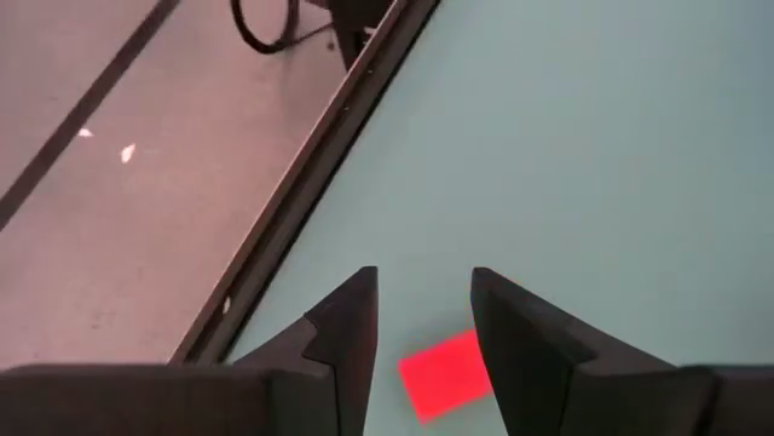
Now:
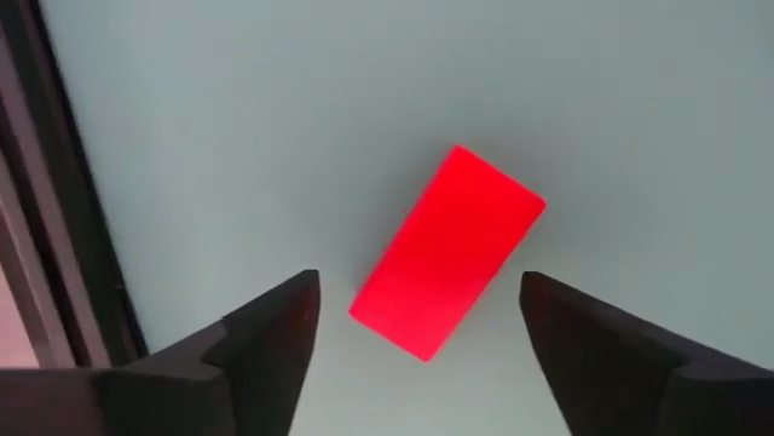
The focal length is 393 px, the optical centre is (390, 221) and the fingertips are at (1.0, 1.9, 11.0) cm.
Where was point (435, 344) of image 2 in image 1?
[437, 409]
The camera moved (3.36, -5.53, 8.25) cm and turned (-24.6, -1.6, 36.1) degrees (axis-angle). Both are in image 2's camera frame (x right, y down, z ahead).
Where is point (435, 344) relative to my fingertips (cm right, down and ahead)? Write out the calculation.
Match in image 1: (437, 409)
Lens distortion: small
Without the rotation = (437, 409) rotated by (24.6, 1.6, -36.1) degrees = (488, 178)
Disparity in y = 178 - 344 = -166 px
Pixels from centre = 178 - 221 = -43 px
Depth = (focal length * move down - pixels from centre * move ahead) / disparity = (393 * (-5.53) - (-43) * 8.25) / (-166) = (-2173.29 - (-354.75)) / (-166) = -1818.54 / (-166) = 11.0 cm
Right of the camera = (x - centre x) * depth / focal length = (435 - 390) * 11.0 / 393 = 1.3 cm
Down from the camera = (y - centre y) * depth / focal length = (344 - 221) * 11.0 / 393 = 3.4 cm
Offset = (right, down, depth) - fingertips = (1.3, 3.4, 11.0) - (1.0, 1.9, 11.0) = (0.3, 1.5, 0.0) cm
Between the fingers? maybe
